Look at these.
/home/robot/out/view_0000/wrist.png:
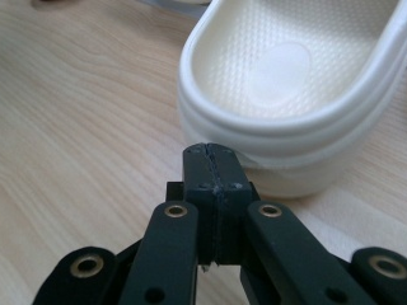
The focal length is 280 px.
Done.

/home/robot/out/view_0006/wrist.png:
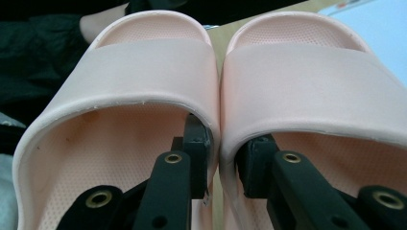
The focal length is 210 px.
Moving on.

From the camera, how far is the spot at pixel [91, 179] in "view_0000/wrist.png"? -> 6.5 in
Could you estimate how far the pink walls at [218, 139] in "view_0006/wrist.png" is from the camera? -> 3.7 in
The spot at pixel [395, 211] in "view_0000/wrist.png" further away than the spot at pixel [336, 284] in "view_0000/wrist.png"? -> yes
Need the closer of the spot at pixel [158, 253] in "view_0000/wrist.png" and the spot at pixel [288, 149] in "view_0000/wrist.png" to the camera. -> the spot at pixel [158, 253] in "view_0000/wrist.png"
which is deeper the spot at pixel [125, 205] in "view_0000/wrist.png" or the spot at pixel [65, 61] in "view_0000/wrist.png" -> the spot at pixel [65, 61] in "view_0000/wrist.png"
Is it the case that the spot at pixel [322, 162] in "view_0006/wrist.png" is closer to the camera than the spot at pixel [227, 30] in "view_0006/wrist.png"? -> yes
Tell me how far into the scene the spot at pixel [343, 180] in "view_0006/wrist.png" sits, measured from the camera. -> 5.5 in
